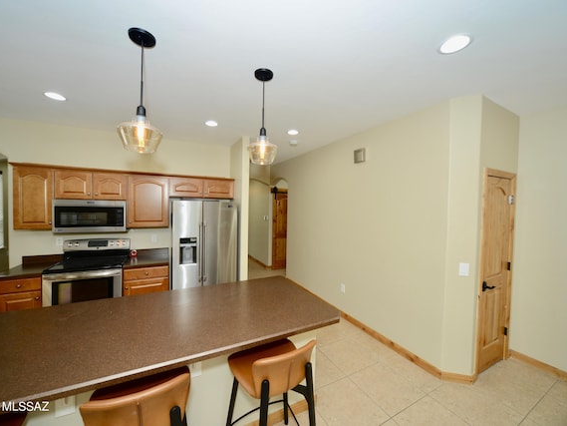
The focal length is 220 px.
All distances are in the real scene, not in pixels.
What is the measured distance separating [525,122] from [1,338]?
4.66 meters

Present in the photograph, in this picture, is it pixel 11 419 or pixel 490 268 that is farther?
pixel 490 268

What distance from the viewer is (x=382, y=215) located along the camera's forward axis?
2876 mm

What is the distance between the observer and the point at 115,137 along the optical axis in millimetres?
3262

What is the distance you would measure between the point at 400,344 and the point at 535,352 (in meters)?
1.35

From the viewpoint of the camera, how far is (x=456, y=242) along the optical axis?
2202 mm

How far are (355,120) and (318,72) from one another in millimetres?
1162

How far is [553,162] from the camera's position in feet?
7.58

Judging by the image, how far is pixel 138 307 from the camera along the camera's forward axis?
159cm

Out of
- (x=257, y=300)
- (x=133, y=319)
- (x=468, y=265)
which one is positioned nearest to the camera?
(x=133, y=319)

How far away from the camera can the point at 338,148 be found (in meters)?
3.58

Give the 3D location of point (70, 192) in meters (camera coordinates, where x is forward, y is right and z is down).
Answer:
(2.84, -2.73, -0.27)

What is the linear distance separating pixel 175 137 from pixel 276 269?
4132 mm

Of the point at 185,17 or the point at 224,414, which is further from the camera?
the point at 224,414

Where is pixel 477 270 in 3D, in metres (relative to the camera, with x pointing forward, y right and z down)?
(2.17, 1.86, 0.55)

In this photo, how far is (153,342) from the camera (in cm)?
118

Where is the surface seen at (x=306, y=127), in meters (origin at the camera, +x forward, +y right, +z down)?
(3.02, 0.30, -1.15)

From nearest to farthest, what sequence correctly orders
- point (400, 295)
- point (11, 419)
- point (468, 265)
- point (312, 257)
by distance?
point (11, 419) < point (468, 265) < point (400, 295) < point (312, 257)

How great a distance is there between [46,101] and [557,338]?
5.76 metres

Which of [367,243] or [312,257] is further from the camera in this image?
[312,257]

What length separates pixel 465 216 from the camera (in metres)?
2.17

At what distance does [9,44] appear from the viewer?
1.48 m

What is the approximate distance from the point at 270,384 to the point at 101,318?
114 centimetres
